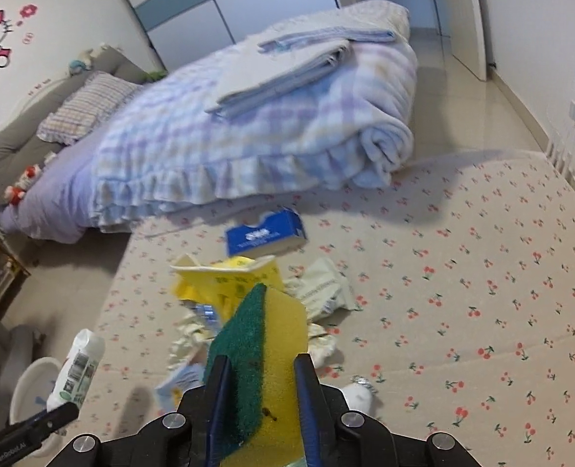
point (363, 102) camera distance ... 0.307 m
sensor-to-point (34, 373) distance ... 0.368 m
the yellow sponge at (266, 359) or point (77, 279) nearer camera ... The yellow sponge at (266, 359)
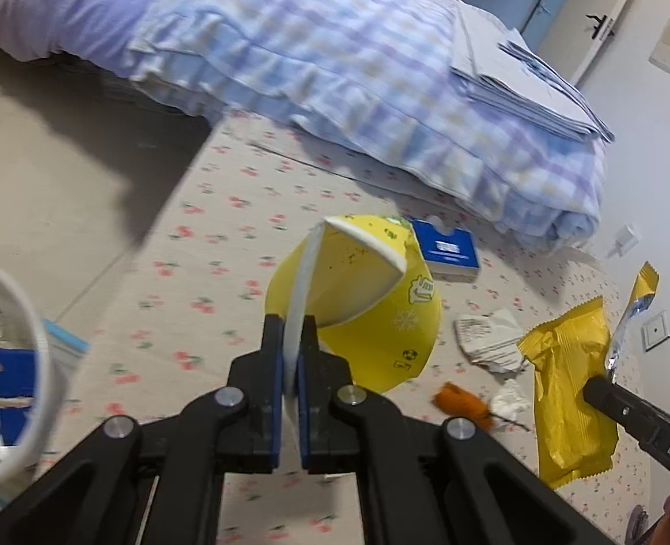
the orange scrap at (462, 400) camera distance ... 0.276 m
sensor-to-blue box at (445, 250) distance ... 0.363 m
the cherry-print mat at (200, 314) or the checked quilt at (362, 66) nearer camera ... The cherry-print mat
